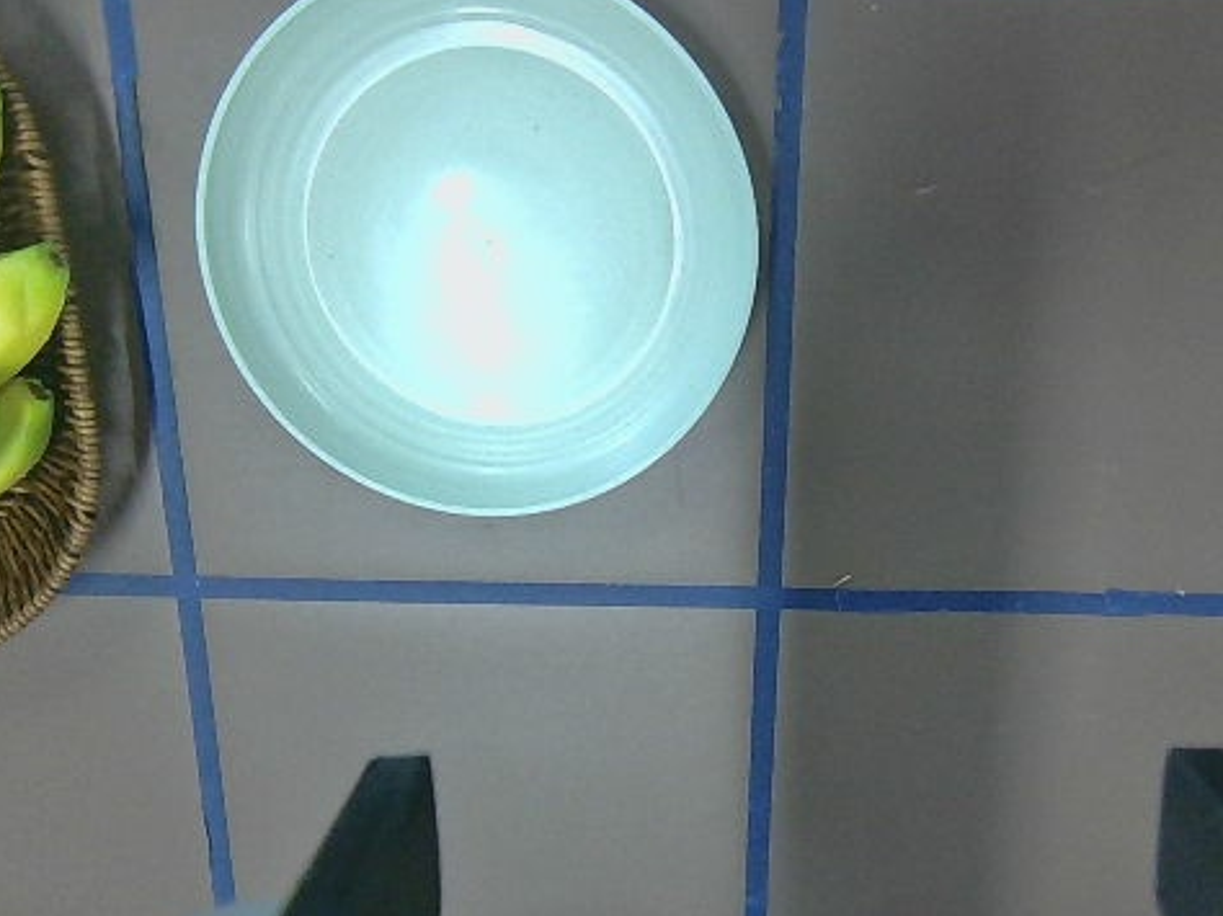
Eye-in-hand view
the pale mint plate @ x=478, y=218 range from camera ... 44.0 cm
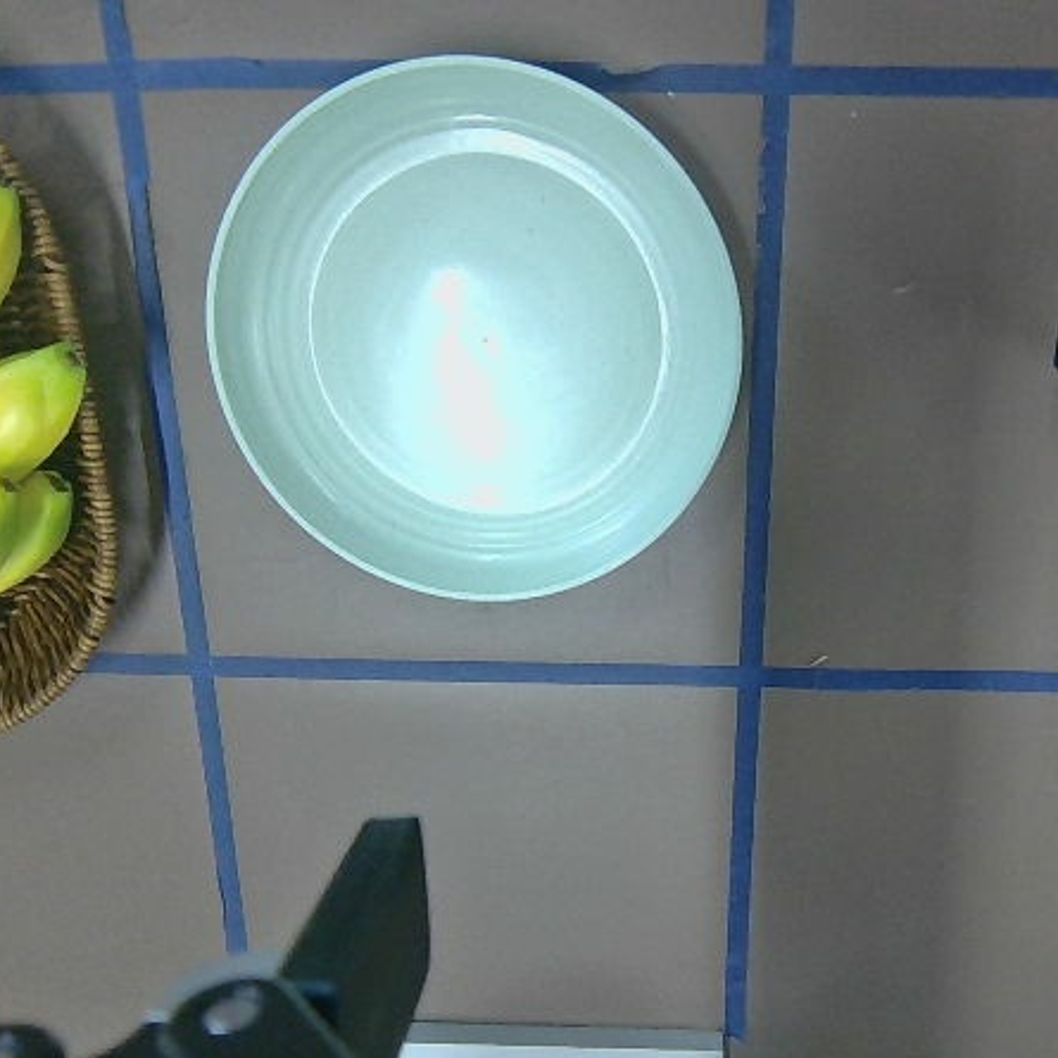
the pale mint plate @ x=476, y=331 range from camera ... 42.7 cm
